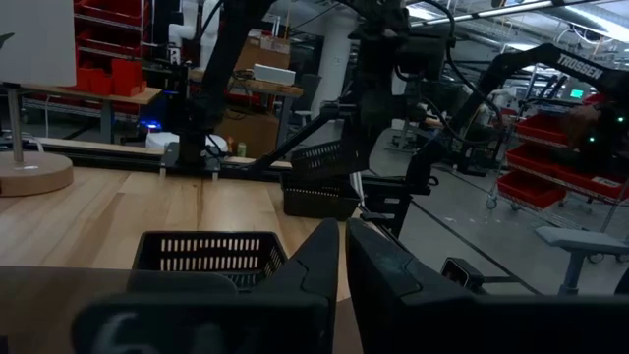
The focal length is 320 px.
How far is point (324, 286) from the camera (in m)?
0.062
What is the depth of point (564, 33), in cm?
393.2
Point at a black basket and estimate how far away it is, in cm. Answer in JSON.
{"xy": [324, 198], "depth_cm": 61.8}
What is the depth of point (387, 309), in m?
0.067
